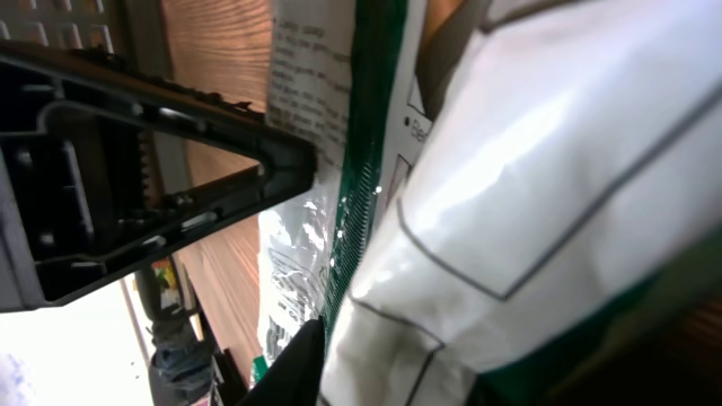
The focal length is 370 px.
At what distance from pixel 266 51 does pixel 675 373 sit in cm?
15.8

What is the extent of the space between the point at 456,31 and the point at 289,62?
0.07 meters

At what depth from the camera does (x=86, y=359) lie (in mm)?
2140

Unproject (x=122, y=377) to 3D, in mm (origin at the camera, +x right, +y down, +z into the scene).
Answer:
(-1477, 1102, 2277)

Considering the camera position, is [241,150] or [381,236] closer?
[381,236]

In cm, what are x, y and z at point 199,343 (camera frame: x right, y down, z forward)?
(-86.5, 77.4, 199.0)

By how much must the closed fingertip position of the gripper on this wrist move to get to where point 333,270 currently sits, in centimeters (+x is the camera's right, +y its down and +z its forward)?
(-0.8, -1.2, 3.1)

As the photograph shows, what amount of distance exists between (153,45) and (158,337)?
1.89 m

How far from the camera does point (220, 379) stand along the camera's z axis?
0.43m

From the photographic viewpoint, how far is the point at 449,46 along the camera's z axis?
2.87 inches

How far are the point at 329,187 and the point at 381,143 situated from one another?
29 mm

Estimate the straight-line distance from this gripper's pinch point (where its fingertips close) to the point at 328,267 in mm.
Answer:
36

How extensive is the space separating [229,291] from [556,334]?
33.6 cm

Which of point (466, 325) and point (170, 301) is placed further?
point (170, 301)

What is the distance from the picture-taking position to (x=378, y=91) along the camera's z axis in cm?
9.2

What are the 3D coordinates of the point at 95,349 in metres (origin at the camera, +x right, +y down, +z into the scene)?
(-1.566, 0.879, 2.164)

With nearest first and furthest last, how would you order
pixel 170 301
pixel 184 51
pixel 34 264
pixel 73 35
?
pixel 34 264 → pixel 184 51 → pixel 73 35 → pixel 170 301

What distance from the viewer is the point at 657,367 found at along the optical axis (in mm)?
63

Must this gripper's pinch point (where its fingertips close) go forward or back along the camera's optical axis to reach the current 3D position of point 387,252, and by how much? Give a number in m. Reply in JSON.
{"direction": "back", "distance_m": 0.029}

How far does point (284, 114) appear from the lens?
127 mm

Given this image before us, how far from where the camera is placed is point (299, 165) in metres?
0.12

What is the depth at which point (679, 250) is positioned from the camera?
0.168ft

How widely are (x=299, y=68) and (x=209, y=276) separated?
399 mm

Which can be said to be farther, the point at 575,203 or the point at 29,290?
the point at 29,290

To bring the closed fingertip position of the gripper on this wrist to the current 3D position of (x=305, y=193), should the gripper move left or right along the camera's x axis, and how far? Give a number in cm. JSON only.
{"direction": "left", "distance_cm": 1.8}

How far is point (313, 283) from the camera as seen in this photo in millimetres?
138

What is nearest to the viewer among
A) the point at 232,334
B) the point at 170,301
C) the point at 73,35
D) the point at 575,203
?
the point at 575,203
